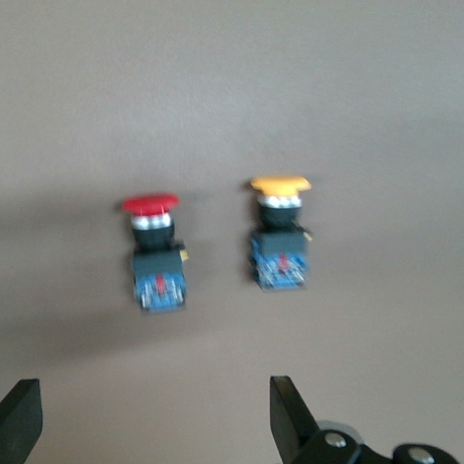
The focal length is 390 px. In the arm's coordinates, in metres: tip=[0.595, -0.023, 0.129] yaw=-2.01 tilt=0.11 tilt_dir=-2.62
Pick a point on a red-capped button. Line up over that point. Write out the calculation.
Red-capped button: pixel (155, 263)
Where the gripper would land: (150, 302)
Error right in the image ≈ 0.005 m
Error up in the image ≈ 0.028 m
Image right, in the arm's axes = (cos(yaw), sin(yaw)) = (cos(-2.01), sin(-2.01)) = (-0.425, -0.905)
Image up, in the arm's axes = (-sin(yaw), cos(yaw)) = (0.905, -0.425)
Move = error right × image right + error up × image up = 0.005 × (-0.425, -0.905) + 0.028 × (0.905, -0.425) = (0.023, -0.016) m
Target = tip + move = (0.595, -0.023) + (0.023, -0.016) = (0.618, -0.039) m
Length of the move = √(0.023² + (-0.016)²) = 0.028 m
Already lined up (within 0.02 m)? 0.028 ≥ 0.02, so no
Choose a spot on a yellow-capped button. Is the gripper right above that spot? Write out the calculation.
Yellow-capped button: pixel (280, 244)
Where the gripper would land: (150, 302)
Error right in the image ≈ 0.090 m
Error up in the image ≈ 0.039 m
Image right, in the arm's axes = (cos(yaw), sin(yaw)) = (cos(-2.01), sin(-2.01)) = (-0.425, -0.905)
Image up, in the arm's axes = (-sin(yaw), cos(yaw)) = (0.905, -0.425)
Move = error right × image right + error up × image up = 0.090 × (-0.425, -0.905) + 0.039 × (0.905, -0.425) = (-0.003, -0.098) m
Target = tip + move = (0.595, -0.023) + (-0.003, -0.098) = (0.592, -0.121) m
Length of the move = √((-0.003)² + (-0.098)²) = 0.098 m
Lined up (within 0.02 m)? 0.098 ≥ 0.02, so no
